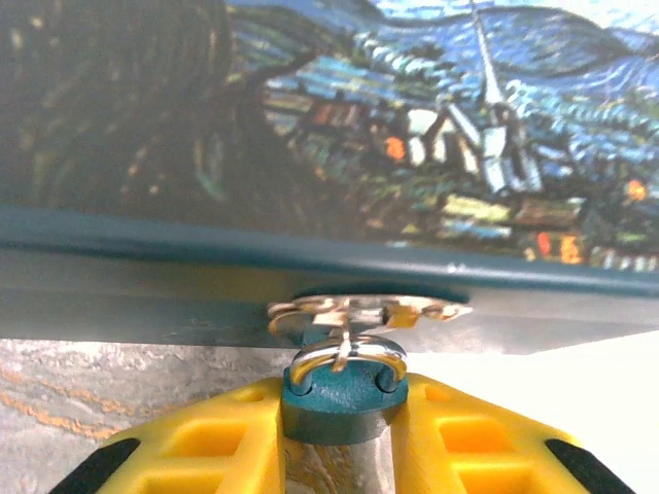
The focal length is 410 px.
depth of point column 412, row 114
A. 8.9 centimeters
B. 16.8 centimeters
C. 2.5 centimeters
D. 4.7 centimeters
D
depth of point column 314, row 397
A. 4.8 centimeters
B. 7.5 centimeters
B
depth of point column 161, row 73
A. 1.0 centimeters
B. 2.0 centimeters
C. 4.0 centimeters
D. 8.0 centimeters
C
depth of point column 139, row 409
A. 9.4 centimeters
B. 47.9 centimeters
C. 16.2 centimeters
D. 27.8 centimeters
A
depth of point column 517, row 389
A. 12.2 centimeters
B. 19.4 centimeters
A
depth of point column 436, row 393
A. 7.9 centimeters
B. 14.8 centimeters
A
